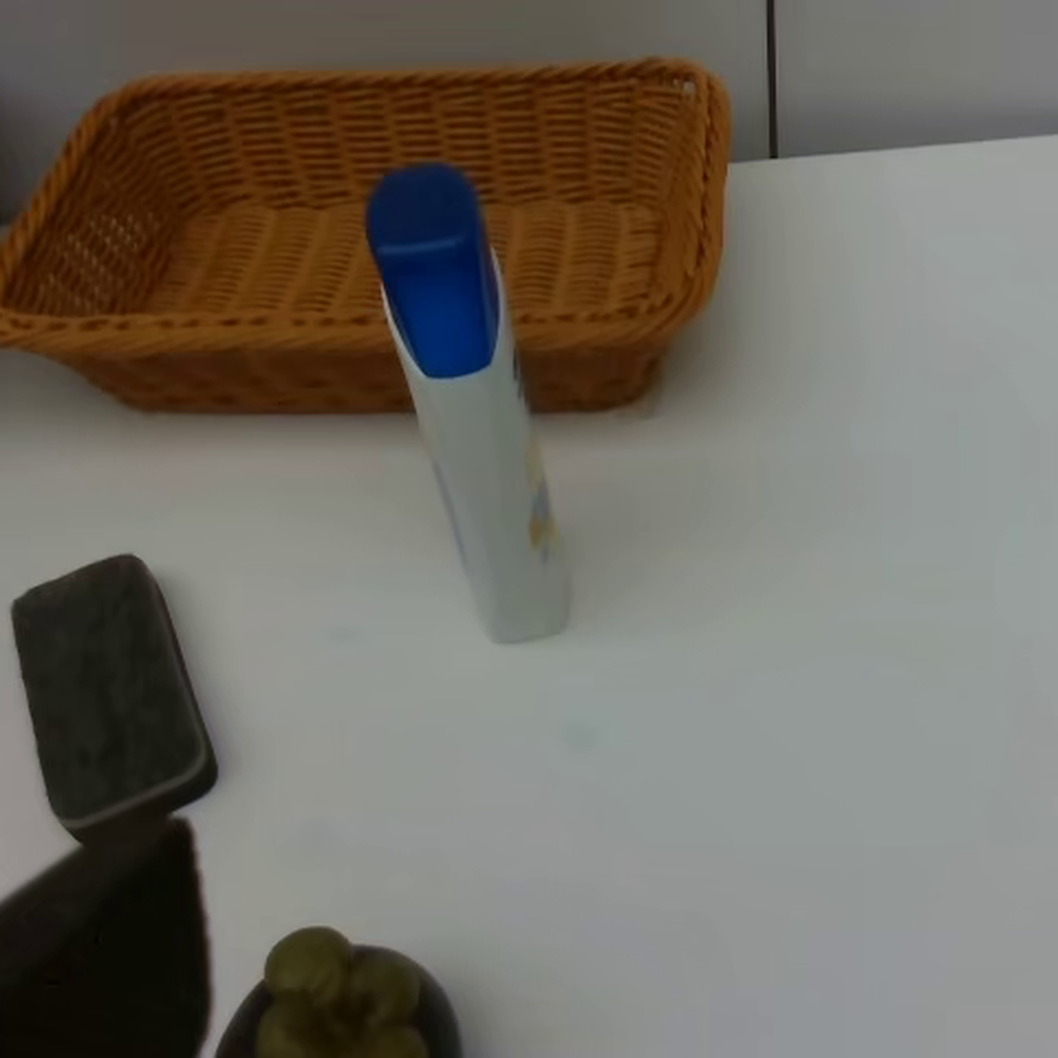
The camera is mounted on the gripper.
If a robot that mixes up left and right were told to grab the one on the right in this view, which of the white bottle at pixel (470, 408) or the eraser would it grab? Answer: the eraser
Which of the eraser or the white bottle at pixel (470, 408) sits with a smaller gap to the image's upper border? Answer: the white bottle
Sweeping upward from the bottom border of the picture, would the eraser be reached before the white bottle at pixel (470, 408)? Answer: yes
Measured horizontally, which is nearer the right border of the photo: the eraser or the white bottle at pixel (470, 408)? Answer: the white bottle
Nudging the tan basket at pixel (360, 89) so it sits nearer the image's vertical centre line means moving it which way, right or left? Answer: right
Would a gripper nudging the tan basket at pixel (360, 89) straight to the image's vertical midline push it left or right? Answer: right
